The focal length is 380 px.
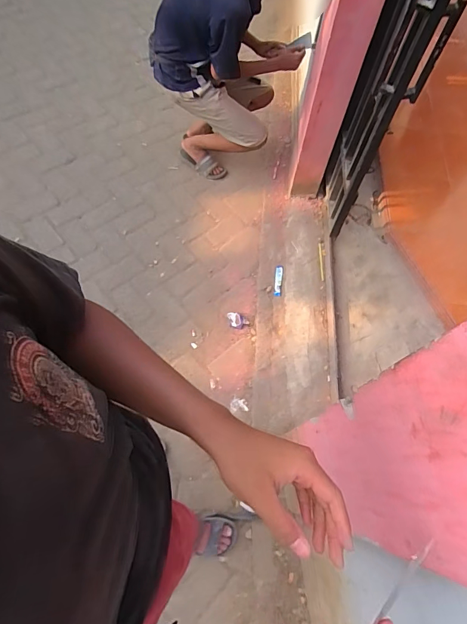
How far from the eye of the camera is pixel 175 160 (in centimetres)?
191.9

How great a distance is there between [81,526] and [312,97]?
164.1 centimetres

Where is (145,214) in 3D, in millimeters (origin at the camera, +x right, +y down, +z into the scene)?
(-400, -472, 1819)

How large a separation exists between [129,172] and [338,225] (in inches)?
40.36

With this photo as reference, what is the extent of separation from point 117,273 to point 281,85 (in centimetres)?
154.7

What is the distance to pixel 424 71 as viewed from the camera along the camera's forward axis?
1.03 m

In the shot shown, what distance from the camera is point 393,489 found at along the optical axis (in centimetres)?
57.0

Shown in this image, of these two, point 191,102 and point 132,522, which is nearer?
point 132,522

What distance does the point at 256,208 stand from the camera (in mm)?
1907

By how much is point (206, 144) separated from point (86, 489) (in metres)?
1.75

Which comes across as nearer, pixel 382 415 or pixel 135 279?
pixel 382 415

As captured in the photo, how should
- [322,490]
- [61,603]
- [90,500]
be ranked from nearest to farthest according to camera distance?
[61,603] → [90,500] → [322,490]

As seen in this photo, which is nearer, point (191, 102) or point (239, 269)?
point (191, 102)

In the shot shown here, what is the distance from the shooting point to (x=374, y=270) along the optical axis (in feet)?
5.94

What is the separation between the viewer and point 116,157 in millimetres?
1864

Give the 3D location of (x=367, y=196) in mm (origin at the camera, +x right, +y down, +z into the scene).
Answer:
(731, -633, 1935)

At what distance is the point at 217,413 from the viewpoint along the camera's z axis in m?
0.41

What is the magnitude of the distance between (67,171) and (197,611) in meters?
1.79

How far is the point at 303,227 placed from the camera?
187.2cm

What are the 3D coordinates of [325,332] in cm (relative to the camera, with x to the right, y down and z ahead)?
(42.4, 8.4, 167.8)

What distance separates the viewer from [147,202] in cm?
183.6

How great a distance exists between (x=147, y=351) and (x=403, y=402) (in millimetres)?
346

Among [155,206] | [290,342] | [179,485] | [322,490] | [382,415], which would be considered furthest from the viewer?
[155,206]
